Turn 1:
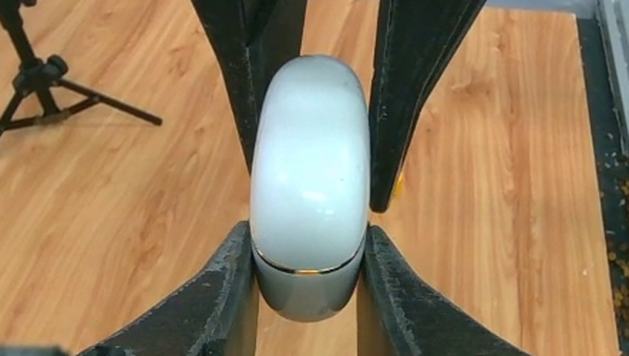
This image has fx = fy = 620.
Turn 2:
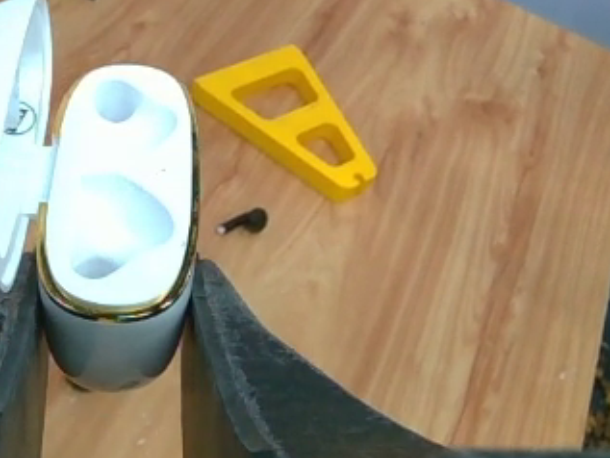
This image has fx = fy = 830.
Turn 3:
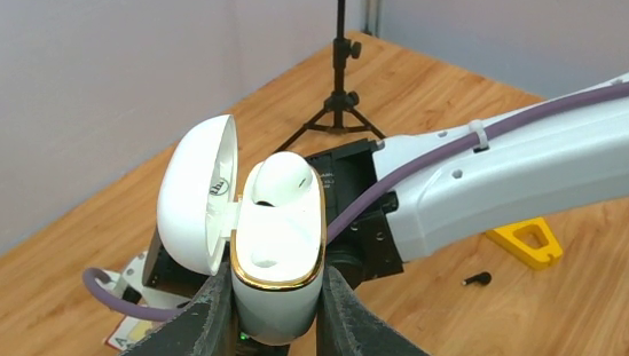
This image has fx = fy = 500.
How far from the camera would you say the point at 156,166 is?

approximately 72.7 cm

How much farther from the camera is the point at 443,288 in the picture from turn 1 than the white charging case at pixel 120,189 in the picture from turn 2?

35.2 cm

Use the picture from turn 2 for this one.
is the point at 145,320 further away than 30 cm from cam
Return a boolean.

false

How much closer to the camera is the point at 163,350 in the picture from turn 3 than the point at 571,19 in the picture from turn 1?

62.2 cm

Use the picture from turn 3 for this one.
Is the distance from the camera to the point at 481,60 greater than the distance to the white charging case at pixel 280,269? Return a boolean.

true

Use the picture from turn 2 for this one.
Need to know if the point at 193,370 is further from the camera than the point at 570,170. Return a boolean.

false

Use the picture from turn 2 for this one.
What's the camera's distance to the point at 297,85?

approximately 61.2 cm

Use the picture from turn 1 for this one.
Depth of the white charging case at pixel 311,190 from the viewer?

approximately 10.8 cm

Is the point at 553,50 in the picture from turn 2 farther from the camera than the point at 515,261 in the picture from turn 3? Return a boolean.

true

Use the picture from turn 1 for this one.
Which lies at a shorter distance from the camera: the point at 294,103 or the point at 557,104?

the point at 294,103

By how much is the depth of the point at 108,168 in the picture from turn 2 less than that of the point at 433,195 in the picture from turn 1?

41.2 cm

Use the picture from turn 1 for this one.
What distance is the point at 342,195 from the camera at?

approximately 11.0 cm

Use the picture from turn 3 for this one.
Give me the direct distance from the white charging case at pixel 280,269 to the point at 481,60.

approximately 90.0 cm

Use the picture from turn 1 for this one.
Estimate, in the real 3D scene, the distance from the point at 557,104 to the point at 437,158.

approximately 14.5 cm

